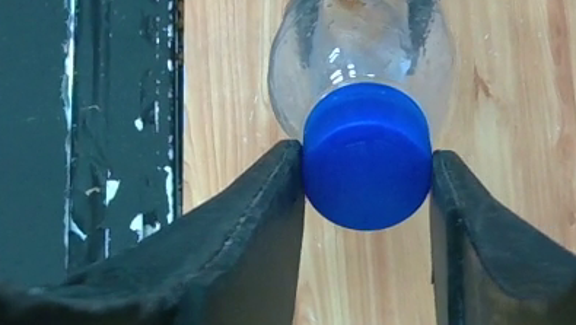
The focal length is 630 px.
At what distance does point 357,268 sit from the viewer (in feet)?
1.358

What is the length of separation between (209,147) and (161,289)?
0.353 metres

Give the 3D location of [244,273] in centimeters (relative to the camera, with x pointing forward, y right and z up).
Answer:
(9.6, -0.6, -1.6)

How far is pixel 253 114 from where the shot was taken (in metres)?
0.422

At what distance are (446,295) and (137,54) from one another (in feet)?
1.164

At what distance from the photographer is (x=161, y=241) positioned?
0.095 meters

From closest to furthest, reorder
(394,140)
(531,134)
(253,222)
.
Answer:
1. (253,222)
2. (394,140)
3. (531,134)

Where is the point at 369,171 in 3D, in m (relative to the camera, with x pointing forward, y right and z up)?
(0.136, 0.018, -0.002)

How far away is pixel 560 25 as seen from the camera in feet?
1.395

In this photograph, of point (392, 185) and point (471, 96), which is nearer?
point (392, 185)

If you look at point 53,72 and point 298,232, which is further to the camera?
point 53,72

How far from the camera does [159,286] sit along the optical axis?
0.074 metres

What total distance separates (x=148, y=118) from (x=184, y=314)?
36.2cm

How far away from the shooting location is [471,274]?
0.258ft

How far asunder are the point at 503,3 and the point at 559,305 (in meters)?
0.428

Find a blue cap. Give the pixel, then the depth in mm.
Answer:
(368, 155), 134 mm

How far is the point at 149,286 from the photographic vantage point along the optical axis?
75mm

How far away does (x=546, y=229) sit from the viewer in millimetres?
415
